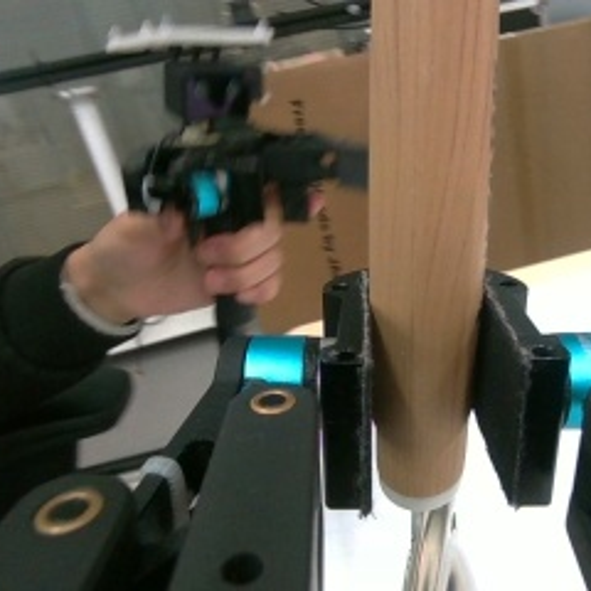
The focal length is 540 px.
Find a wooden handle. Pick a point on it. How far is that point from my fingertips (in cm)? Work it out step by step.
Where the fingertips would meet: pixel (406, 326), depth ≈ 11.2 cm
Wooden handle: pixel (434, 35), depth ≈ 7.1 cm
Forward = object depth - fingertip depth = 7.1 - 11.2 = -4.1 cm
Right of the fingertips ≈ 0.1 cm
Down from the fingertips ≈ -4.1 cm
Distance = √(forward² + right² + down²) = √((-4.1)² + 0.1² + (-4.1)²) = 5.8 cm
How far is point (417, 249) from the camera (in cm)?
8.1
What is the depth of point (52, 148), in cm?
200.2
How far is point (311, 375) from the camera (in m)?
0.080
